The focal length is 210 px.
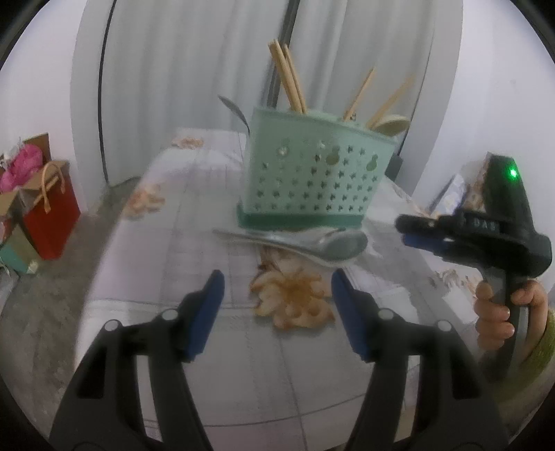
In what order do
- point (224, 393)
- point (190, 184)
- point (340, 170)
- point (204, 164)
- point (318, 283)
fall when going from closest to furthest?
point (224, 393) < point (318, 283) < point (340, 170) < point (190, 184) < point (204, 164)

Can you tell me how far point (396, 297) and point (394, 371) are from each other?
0.579 ft

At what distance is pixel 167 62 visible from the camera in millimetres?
744

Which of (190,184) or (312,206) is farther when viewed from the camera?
(190,184)

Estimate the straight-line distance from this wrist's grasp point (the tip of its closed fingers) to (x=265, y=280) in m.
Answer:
0.065

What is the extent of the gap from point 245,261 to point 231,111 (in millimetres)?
1017

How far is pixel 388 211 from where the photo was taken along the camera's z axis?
1.200ft

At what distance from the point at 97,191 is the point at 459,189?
2.515m

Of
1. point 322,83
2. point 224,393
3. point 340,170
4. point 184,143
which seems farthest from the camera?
point 322,83

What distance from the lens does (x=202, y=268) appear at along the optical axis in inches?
7.29

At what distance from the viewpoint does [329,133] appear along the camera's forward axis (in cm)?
19.8

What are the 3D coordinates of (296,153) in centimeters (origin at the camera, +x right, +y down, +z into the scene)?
(1.7, -6.7, 20.5)

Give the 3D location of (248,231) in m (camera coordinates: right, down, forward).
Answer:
(-0.035, 0.012, 0.243)

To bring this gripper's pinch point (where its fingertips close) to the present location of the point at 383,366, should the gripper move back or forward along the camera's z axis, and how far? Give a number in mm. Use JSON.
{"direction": "back", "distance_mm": 76}

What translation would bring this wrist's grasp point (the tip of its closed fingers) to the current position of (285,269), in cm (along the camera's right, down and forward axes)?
(0.7, 1.4, 7.7)

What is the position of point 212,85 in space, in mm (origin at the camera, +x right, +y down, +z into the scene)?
(-333, -682, 884)

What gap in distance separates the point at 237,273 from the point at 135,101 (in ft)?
3.829

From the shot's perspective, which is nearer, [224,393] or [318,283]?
[224,393]

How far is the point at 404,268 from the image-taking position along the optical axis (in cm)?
24.1

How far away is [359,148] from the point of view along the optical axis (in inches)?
8.54

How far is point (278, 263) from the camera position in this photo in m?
0.212

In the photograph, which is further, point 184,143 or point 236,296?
point 184,143

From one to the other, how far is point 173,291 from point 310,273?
13.1 centimetres

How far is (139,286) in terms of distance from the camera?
0.149 meters

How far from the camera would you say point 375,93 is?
3.864ft

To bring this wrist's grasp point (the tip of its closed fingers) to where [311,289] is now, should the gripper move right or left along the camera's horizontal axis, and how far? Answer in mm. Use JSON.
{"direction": "right", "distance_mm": 31}

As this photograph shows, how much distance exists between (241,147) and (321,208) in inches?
12.62
